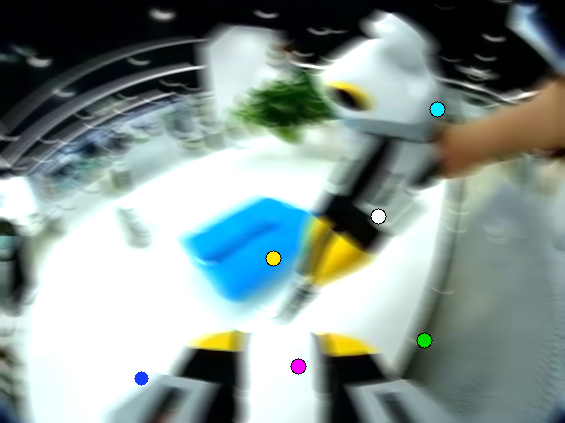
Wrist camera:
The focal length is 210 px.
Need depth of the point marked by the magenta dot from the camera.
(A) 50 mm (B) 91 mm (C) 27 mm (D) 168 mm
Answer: D
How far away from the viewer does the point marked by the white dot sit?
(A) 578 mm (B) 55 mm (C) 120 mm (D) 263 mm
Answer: C
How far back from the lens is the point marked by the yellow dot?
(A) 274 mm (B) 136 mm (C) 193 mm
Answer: A
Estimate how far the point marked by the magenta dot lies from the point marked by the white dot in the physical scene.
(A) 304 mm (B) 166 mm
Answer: B
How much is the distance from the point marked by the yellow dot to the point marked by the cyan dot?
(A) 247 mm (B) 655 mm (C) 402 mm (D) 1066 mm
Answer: A
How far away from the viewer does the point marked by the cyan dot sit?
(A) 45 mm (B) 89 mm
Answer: B
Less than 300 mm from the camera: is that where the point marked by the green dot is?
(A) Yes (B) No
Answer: A
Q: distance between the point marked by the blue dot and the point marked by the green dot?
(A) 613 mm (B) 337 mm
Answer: B
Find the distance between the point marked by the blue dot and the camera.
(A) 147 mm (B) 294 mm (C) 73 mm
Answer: A
